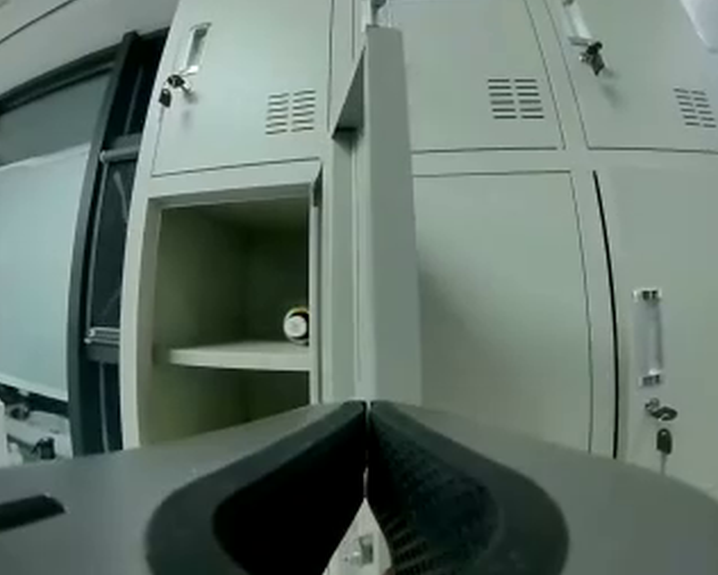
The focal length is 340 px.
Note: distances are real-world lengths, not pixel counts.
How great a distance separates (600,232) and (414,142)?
24.6 cm

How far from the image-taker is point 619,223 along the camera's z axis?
338 mm

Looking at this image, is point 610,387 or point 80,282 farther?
point 80,282

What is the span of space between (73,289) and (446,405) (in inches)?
60.69

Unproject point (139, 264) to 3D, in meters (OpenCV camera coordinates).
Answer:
(-0.296, -0.024, 0.421)

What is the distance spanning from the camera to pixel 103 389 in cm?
130.4

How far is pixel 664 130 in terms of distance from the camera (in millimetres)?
331

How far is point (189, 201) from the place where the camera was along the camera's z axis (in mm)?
434

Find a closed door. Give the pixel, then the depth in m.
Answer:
(505, 294), 0.356 m

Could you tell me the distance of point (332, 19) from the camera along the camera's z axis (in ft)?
1.329

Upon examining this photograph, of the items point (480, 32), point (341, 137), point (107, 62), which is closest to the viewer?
point (341, 137)

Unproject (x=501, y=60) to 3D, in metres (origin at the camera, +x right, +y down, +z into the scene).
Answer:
(0.187, -0.294, 0.368)

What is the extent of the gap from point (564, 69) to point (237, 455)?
1.718 feet

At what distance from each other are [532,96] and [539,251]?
0.201 metres

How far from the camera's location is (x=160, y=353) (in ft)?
1.465

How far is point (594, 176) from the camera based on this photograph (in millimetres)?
348

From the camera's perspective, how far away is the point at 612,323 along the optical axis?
0.336 meters

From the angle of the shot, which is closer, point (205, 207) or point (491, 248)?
point (491, 248)
